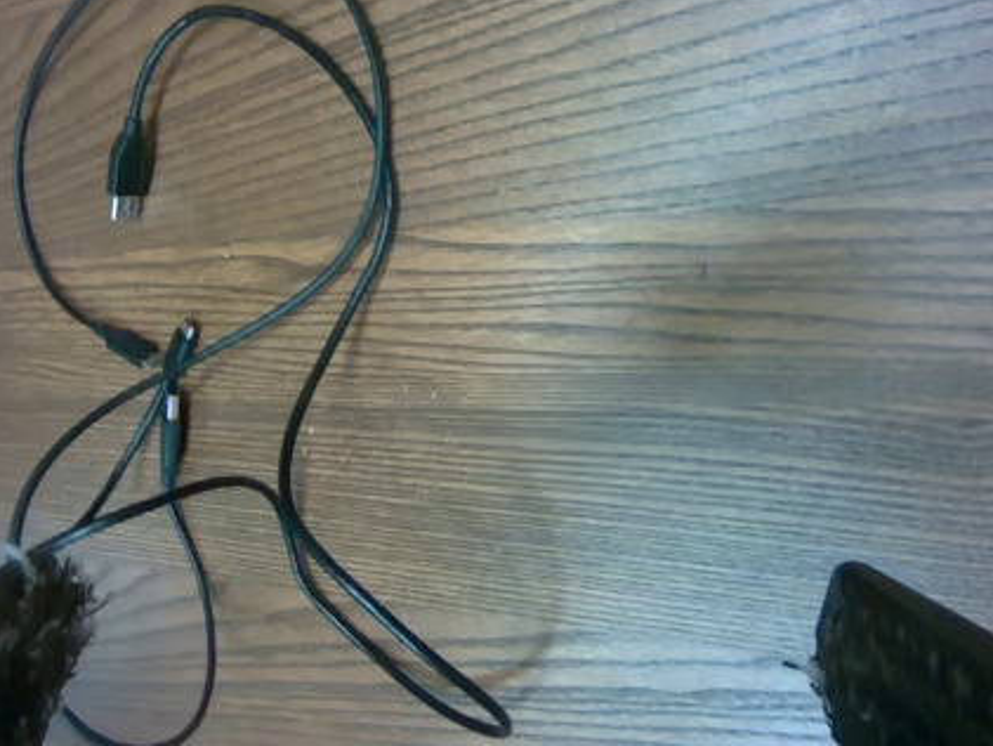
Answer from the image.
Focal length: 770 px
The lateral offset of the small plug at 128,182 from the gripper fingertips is 6.1 inches left.
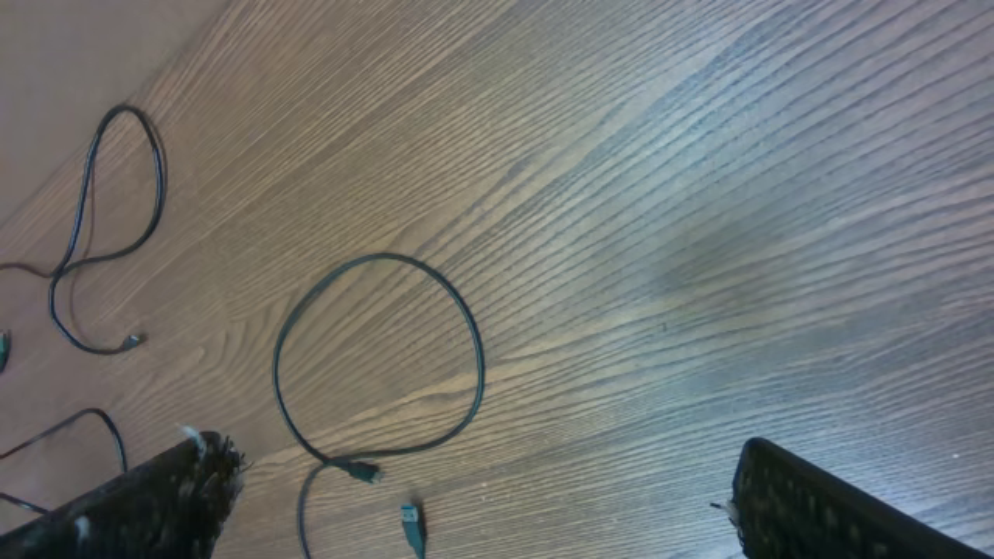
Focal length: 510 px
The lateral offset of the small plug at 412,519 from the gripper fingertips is 2.6 inches left.
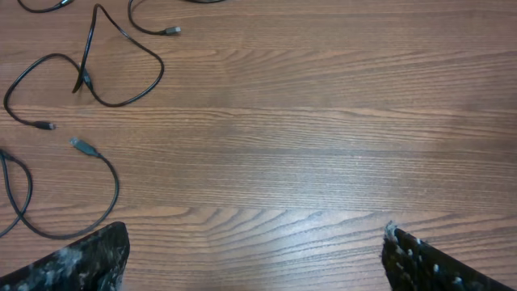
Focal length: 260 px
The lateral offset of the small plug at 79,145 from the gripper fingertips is 10.9 inches left.
